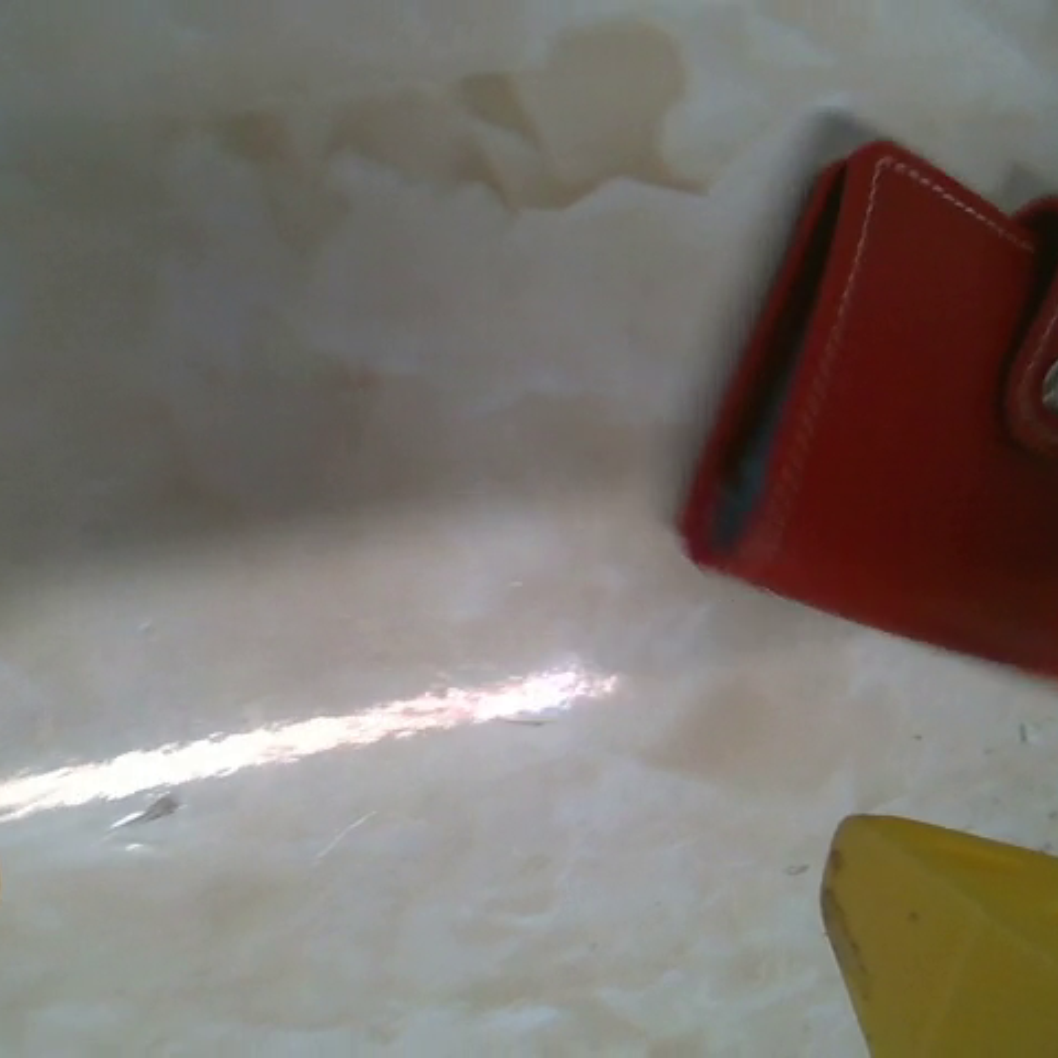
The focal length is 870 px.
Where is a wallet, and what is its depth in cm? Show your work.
Pixel: (909, 472)
Endpoints: (888, 629), (1023, 207)
Size in the image = √((1023 − 888)² + (629 − 207)²) = 443 px
Physical size ≈ 8.1 cm
Distance = focal length × physical size ÷ size in the image = 870 × 8.1 ÷ 443 = 15.9 cm
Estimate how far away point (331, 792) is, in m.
0.147
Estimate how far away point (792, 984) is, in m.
0.196
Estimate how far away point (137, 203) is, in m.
0.118
